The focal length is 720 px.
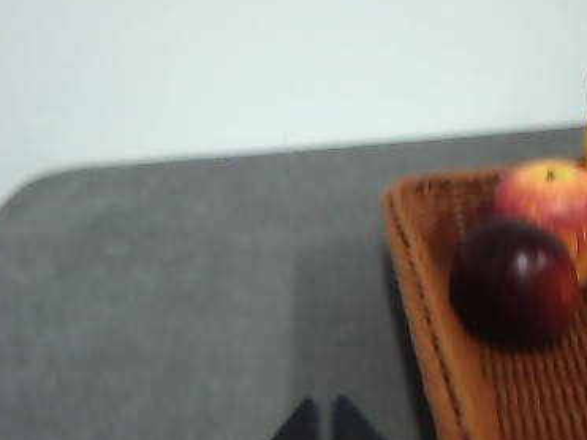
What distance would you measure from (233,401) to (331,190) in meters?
0.29

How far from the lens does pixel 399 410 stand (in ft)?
1.12

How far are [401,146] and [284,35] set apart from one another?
156mm

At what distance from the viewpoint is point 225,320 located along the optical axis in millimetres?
437

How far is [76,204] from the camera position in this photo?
0.65m

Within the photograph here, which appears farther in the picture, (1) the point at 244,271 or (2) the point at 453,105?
(2) the point at 453,105

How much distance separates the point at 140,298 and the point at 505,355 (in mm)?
238

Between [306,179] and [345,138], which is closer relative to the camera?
[306,179]

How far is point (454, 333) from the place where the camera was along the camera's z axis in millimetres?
355

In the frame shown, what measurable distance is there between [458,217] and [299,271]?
0.11m

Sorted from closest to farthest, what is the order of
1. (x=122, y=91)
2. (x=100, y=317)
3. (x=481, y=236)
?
1. (x=481, y=236)
2. (x=100, y=317)
3. (x=122, y=91)

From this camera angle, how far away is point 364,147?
2.363 feet

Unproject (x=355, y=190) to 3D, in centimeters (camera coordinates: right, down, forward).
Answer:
(5.3, -2.5, 61.8)

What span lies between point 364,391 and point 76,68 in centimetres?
47.6

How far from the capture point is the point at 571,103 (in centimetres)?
72.0

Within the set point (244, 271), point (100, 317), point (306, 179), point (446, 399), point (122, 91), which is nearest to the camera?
point (446, 399)

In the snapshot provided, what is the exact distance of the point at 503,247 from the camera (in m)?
0.35

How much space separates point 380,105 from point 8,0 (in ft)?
1.17

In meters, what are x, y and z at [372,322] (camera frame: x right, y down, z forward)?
(0.047, 0.060, 0.419)

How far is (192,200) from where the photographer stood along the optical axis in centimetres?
63.6

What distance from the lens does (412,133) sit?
0.73m

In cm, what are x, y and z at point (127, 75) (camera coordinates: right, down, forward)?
(-15.8, -13.8, 70.3)

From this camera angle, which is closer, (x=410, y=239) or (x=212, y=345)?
(x=410, y=239)
